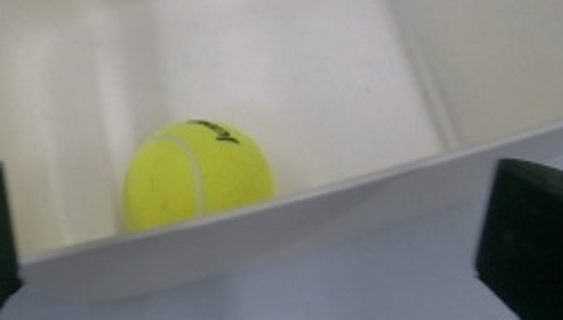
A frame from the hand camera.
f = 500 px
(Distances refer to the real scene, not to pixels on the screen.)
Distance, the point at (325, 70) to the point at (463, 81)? Roughly 2.9in
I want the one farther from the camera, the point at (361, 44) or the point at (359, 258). The point at (361, 44)
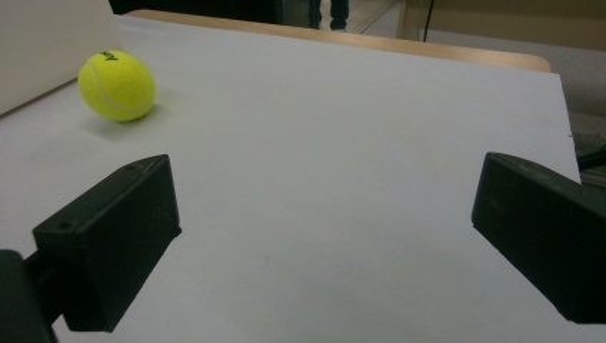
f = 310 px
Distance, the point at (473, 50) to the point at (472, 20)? Roughly 45.2in
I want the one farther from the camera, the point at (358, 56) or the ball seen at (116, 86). The point at (358, 56)
